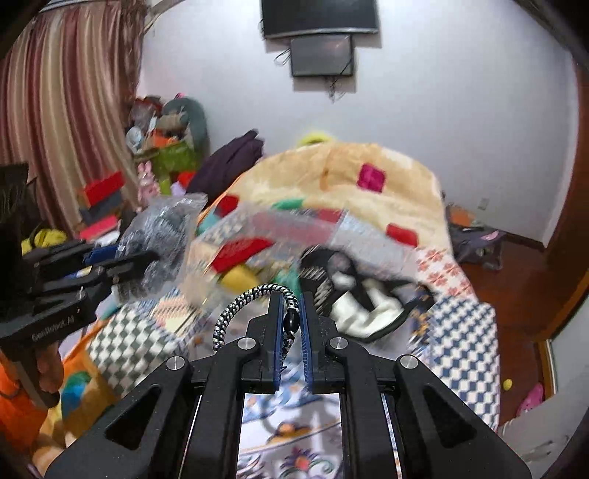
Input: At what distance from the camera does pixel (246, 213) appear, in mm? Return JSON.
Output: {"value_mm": 338}
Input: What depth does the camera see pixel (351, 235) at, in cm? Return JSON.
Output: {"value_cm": 29.0}
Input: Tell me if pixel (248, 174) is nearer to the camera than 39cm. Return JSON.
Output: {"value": false}
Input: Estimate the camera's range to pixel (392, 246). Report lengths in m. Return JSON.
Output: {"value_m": 0.272}
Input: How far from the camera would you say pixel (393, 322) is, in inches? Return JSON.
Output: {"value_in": 7.0}
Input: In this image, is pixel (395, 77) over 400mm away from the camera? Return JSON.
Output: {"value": true}
